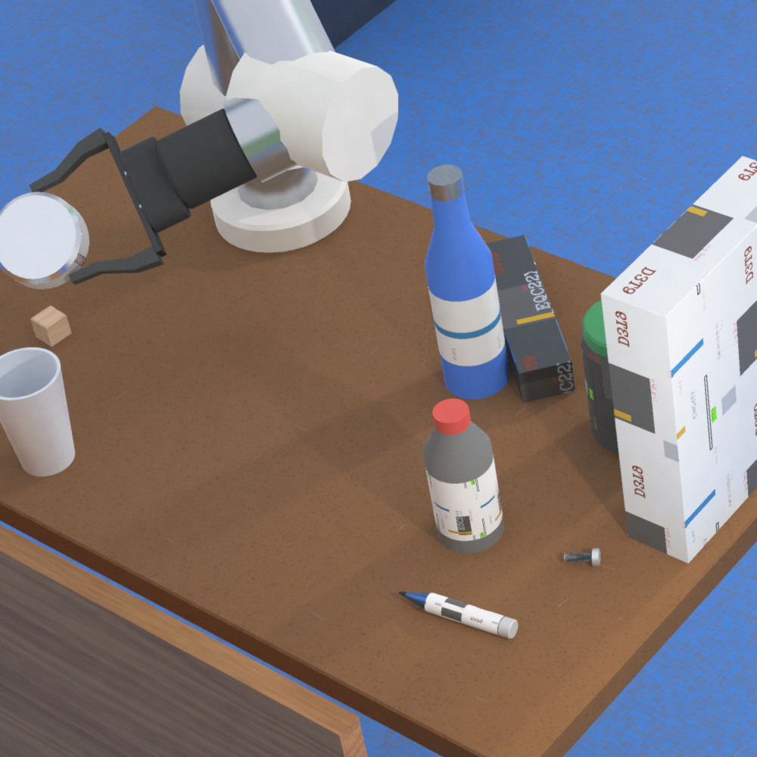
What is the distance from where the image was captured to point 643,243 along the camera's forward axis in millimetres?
3493

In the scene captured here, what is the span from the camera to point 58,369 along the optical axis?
7.086 feet

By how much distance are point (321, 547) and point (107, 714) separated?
30.0 cm

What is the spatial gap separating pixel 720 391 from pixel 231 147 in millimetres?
505

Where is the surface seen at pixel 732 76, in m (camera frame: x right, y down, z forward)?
(0.551, -0.470, 3.775)

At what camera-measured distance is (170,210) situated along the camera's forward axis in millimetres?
2178

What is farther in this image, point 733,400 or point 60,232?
point 60,232

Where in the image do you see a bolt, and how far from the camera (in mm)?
(584, 557), 2018 mm

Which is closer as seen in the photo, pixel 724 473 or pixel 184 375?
pixel 724 473

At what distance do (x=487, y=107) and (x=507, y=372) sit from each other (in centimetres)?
165.4

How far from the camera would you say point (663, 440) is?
1.930 metres

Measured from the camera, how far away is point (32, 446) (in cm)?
218.1

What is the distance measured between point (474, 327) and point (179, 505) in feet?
1.004

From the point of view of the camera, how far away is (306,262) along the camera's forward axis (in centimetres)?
239.5

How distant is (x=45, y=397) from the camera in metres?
2.146

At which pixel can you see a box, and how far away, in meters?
(529, 324), 2.215 meters

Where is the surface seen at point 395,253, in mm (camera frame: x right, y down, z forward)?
(17, -122, 2384)

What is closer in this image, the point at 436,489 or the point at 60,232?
the point at 436,489

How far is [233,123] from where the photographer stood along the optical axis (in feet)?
7.070
